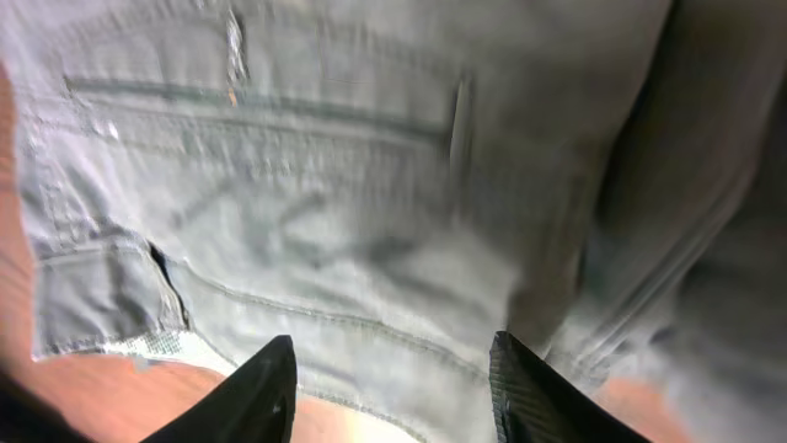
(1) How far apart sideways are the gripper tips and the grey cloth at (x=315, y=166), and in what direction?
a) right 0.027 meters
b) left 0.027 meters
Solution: b)
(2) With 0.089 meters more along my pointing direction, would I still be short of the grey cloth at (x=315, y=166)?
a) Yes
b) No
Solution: b)
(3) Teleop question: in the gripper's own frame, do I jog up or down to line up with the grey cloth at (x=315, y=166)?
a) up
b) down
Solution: a)
